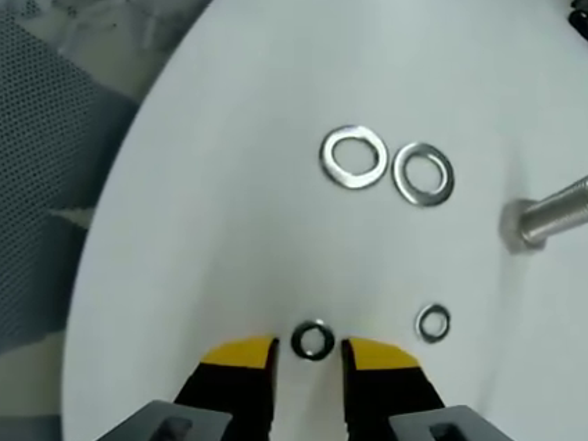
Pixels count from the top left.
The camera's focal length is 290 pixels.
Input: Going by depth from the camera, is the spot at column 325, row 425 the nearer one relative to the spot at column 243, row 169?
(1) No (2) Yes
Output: 2
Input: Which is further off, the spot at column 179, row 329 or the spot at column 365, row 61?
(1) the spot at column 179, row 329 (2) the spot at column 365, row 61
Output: 2
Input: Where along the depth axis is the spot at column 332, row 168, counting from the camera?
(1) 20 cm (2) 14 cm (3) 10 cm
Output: 2
